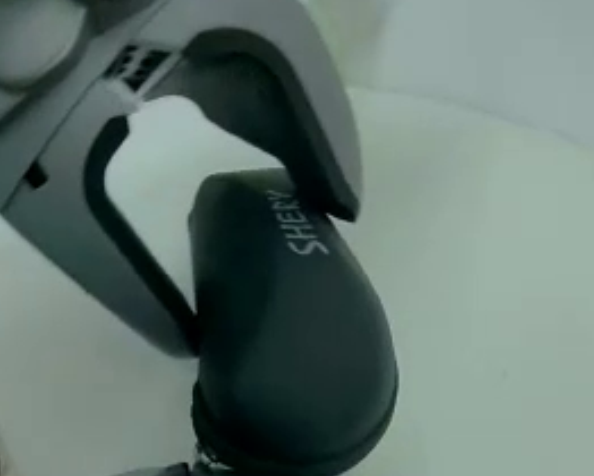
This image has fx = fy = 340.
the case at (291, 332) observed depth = 11 centimetres
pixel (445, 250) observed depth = 23 centimetres
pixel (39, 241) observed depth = 9 centimetres
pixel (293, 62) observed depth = 13 centimetres
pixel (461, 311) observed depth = 18 centimetres
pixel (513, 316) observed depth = 18 centimetres
